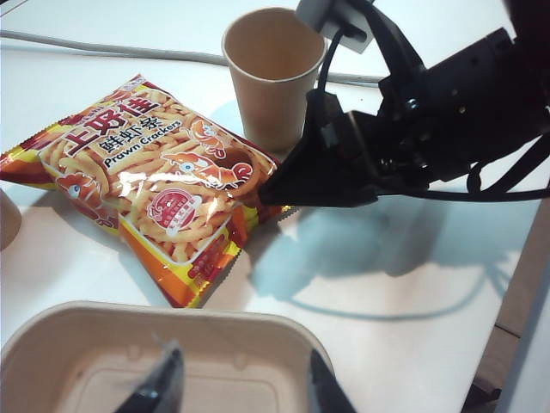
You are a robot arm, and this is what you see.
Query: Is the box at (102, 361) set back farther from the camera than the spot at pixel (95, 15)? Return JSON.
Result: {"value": false}
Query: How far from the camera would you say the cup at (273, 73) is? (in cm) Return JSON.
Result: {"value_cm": 31.8}
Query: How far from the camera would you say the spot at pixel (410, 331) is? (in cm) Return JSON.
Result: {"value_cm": 27.7}
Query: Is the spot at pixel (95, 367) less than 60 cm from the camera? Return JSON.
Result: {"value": true}
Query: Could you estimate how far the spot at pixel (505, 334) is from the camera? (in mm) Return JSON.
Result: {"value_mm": 287}
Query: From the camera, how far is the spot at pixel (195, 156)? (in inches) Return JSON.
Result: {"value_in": 10.9}
